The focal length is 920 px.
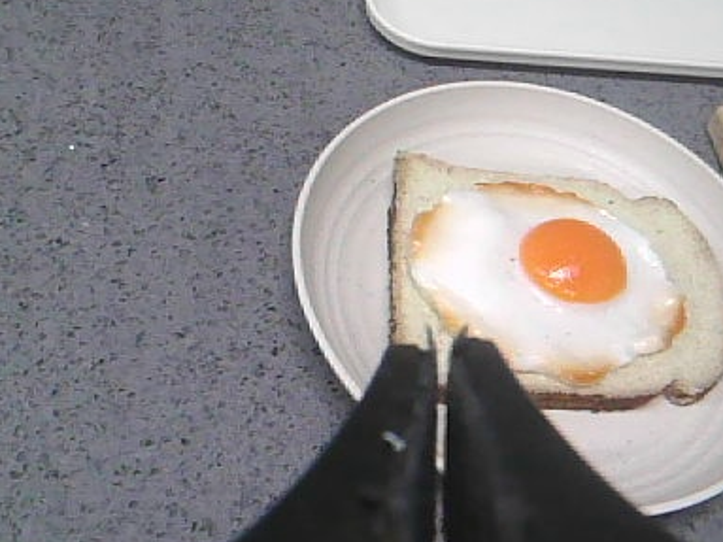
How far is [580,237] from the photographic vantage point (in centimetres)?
35.0

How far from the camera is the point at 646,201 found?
1.254 ft

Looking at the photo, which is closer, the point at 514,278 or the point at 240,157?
the point at 514,278

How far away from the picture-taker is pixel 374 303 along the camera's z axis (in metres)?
0.351

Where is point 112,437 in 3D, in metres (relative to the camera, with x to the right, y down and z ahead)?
(-0.078, 0.052, 0.309)

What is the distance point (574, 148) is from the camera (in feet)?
1.342

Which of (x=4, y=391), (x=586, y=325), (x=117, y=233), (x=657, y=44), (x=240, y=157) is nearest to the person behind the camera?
(x=4, y=391)

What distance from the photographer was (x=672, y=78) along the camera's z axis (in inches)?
18.47

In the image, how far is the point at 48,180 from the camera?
36.6cm

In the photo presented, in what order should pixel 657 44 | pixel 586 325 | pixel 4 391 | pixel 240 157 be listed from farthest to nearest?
pixel 657 44 > pixel 240 157 > pixel 586 325 > pixel 4 391

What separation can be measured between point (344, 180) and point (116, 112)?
102 mm

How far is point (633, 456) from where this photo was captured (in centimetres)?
32.9

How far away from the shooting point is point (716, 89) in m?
0.470

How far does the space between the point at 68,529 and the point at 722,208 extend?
0.274 meters

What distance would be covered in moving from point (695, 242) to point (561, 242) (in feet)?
0.214

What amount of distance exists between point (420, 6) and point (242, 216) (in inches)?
6.58

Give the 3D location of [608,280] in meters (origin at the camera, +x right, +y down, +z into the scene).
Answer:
(0.093, 0.004, 0.343)

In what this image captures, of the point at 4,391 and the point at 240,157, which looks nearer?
the point at 4,391

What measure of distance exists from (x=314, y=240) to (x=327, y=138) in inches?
2.89

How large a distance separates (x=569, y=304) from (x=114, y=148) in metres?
0.191

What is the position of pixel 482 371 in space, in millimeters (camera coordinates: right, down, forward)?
(14, 12, 109)

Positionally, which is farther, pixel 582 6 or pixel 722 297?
pixel 582 6

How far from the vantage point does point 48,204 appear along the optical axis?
35.9 cm
